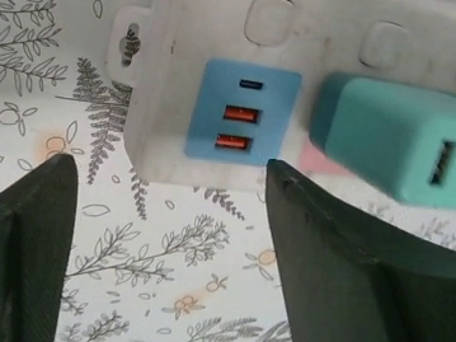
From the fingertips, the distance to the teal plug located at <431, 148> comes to 70 mm.
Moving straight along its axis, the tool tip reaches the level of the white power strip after 35 mm.
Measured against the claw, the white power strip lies right.
